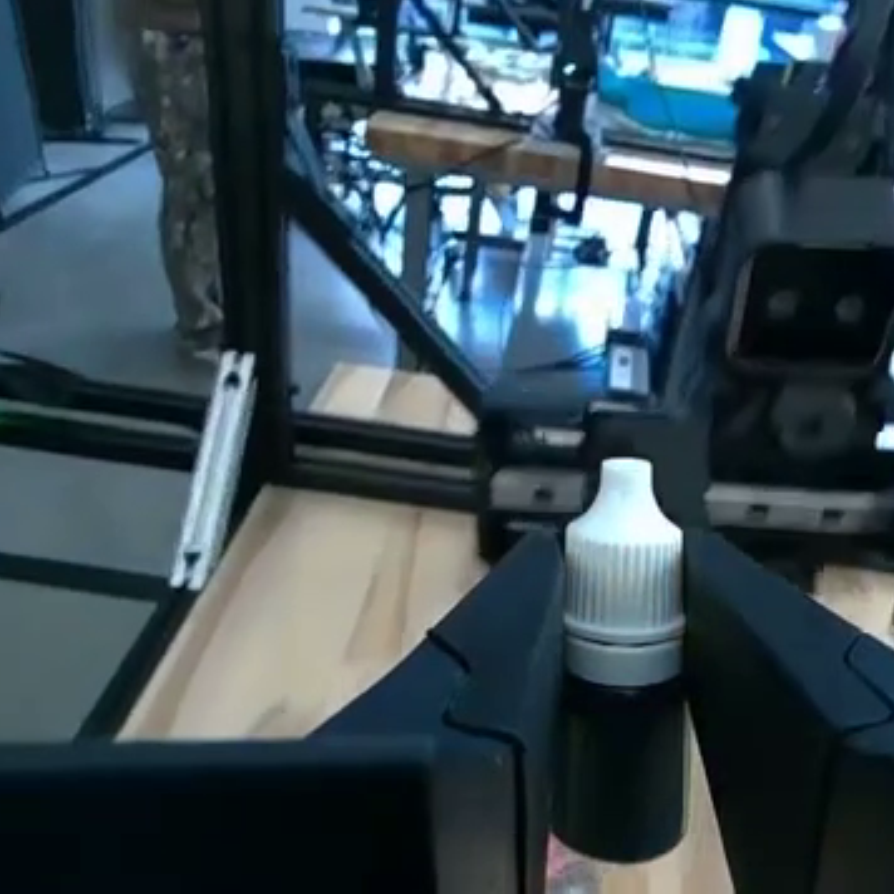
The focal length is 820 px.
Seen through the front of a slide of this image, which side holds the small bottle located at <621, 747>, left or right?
right
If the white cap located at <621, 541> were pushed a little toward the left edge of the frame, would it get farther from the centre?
no
